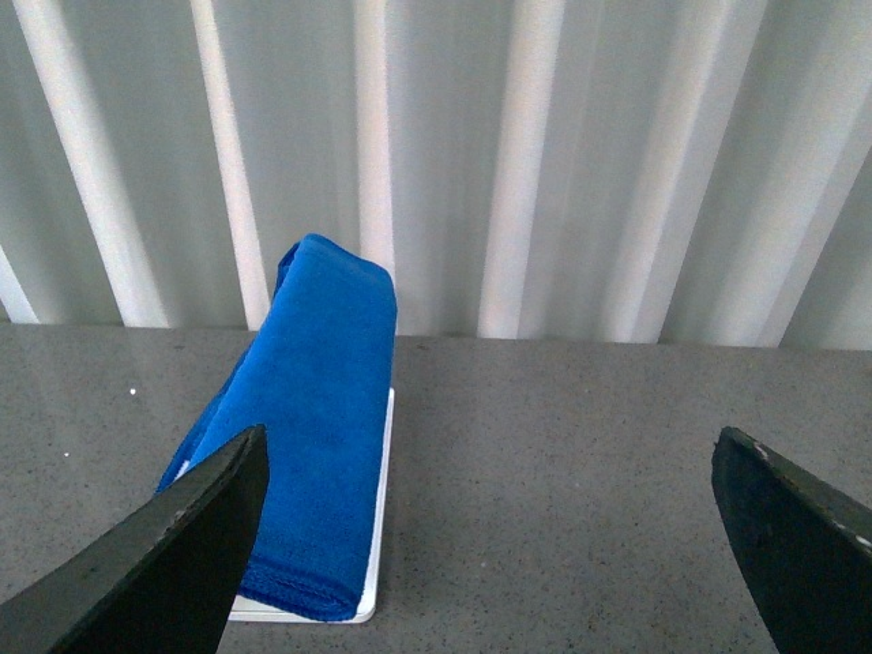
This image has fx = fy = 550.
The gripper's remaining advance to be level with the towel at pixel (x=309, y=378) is 21 cm.
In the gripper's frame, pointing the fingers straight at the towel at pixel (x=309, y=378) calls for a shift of 9 cm left and 13 cm down.
